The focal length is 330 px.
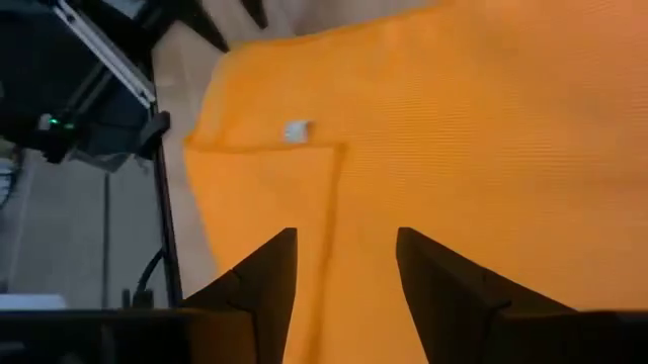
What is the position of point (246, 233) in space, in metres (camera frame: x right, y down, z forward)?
(-0.058, 0.038, 0.253)

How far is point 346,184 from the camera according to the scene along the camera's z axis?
0.213 meters

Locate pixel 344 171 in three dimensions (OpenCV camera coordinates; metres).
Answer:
(0.015, -0.008, 0.217)

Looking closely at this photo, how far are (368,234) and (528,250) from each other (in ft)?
0.267

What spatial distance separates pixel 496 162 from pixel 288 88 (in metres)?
0.173

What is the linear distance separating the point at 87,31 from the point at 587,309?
53.5 centimetres

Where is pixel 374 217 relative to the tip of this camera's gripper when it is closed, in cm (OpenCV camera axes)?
(2.0, 0.2, 8.7)

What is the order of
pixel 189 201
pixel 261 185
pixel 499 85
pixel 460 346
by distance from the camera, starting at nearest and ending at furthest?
pixel 460 346, pixel 499 85, pixel 261 185, pixel 189 201

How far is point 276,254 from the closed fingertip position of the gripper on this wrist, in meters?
0.034

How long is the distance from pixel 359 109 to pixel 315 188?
62mm

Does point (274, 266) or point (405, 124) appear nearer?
point (274, 266)

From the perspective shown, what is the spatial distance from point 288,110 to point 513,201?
176mm

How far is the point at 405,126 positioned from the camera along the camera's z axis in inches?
7.93

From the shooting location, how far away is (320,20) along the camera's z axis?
27.6 cm

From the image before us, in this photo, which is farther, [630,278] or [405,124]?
[405,124]

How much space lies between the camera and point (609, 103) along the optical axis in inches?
5.78

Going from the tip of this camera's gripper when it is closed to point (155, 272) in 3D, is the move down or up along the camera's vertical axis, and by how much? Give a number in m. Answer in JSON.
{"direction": "down", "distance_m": 0.065}

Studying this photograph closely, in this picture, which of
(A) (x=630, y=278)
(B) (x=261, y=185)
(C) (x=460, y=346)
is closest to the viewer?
(C) (x=460, y=346)

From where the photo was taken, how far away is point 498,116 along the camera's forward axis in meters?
0.172

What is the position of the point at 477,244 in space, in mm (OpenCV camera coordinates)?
(76, 30, 160)

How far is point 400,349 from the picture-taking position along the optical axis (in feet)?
0.544

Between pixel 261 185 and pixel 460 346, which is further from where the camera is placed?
pixel 261 185

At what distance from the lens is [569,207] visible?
144mm

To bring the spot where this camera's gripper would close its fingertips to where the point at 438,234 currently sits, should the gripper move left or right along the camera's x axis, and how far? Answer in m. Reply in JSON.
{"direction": "right", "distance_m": 0.051}

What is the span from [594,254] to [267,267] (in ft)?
0.457

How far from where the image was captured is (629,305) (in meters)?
0.125

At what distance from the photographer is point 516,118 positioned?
0.167 m
